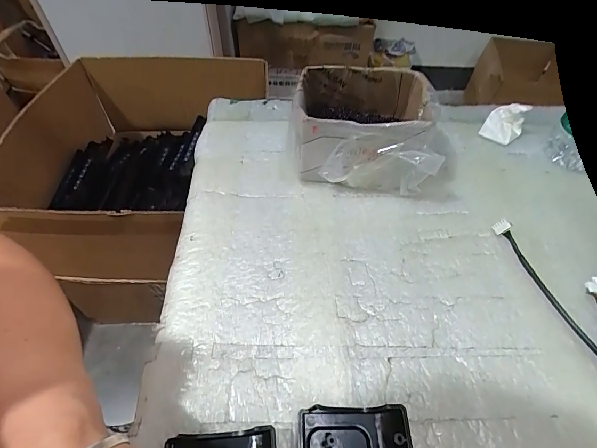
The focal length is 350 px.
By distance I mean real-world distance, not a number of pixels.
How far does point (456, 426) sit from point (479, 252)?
0.495ft

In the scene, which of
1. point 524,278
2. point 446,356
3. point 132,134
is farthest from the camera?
point 132,134

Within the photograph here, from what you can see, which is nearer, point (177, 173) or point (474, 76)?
point (177, 173)

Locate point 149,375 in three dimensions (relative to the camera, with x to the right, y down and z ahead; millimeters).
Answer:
(-106, 108, 252)

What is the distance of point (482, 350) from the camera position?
27.0 centimetres

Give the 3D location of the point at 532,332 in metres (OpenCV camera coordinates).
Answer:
(0.184, 0.085, 0.279)

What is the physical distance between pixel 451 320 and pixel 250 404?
166 mm

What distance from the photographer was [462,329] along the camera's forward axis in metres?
0.278

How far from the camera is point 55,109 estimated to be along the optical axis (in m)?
0.916

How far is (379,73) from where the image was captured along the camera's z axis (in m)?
0.357

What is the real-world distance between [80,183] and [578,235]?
3.413 ft

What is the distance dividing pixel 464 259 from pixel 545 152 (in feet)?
0.627

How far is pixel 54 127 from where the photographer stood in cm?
93.5

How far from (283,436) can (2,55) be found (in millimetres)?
1805

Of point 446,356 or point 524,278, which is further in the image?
point 524,278

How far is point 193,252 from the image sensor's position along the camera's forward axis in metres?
0.310

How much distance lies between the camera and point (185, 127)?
3.853 ft

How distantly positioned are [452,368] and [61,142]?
1083mm

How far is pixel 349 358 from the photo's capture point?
263 mm

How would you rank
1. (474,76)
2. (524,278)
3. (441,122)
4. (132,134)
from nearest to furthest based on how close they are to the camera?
(524,278) < (441,122) < (132,134) < (474,76)

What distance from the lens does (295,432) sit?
0.236 metres

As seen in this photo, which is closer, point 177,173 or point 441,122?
point 441,122

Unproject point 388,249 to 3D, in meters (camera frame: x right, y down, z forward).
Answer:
(0.081, 0.023, 0.318)
